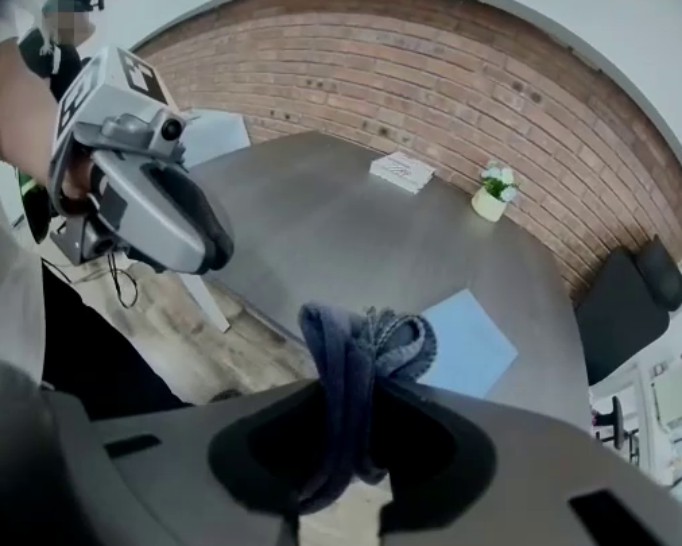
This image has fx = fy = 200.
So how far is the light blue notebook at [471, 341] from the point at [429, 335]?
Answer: 9.3 in.
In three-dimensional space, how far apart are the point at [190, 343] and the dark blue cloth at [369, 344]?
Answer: 45.3 in.
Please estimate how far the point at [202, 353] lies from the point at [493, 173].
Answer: 55.1 in.
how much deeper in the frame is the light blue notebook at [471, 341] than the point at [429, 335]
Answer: 6.5 in.
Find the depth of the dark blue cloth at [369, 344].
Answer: 3.9 in.
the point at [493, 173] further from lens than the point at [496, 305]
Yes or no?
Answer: Yes.
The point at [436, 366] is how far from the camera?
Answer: 9.4 in.
